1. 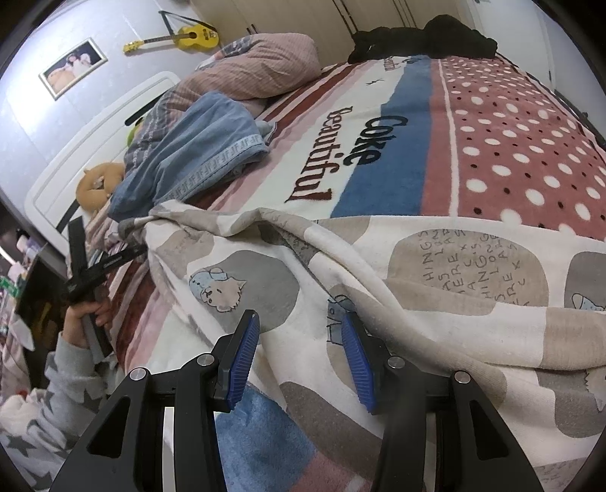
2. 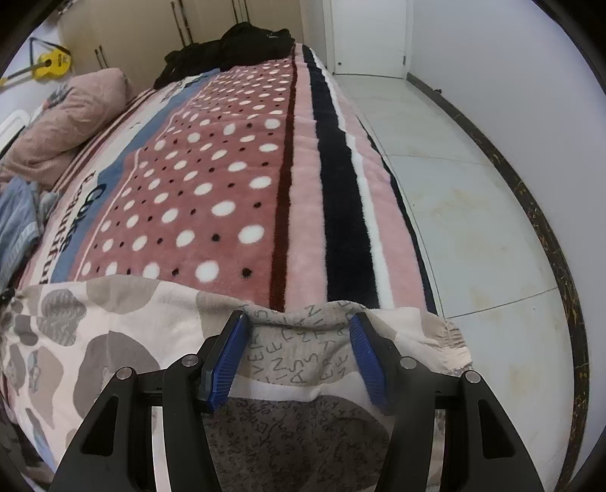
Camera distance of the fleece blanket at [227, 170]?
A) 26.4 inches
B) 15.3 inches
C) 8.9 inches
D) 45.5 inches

C) 8.9 inches

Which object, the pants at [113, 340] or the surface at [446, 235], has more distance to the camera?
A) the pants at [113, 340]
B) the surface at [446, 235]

B) the surface at [446, 235]

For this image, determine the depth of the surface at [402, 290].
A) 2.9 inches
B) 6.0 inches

B) 6.0 inches

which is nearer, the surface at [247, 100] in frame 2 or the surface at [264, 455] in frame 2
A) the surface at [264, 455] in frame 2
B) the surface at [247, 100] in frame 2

A) the surface at [264, 455] in frame 2

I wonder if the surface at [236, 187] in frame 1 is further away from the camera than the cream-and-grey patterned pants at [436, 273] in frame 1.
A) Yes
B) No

A) Yes

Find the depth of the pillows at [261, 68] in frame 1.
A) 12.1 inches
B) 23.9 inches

B) 23.9 inches

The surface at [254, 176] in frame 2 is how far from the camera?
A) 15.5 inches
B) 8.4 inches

B) 8.4 inches

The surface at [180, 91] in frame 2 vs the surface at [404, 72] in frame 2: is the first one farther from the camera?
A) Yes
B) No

B) No

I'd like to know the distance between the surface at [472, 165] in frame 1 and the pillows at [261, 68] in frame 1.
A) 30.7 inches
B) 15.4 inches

A) 30.7 inches

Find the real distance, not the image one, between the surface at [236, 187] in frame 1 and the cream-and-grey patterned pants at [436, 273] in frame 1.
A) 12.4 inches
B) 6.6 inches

A) 12.4 inches

